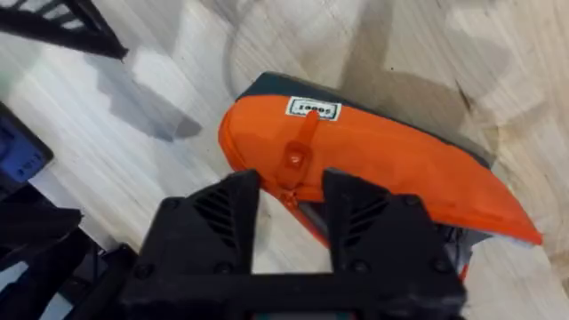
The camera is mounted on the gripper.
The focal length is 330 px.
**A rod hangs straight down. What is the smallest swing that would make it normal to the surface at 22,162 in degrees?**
2

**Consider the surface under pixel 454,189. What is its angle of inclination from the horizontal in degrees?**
76

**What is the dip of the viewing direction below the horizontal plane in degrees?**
58

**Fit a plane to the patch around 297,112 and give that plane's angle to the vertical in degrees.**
30

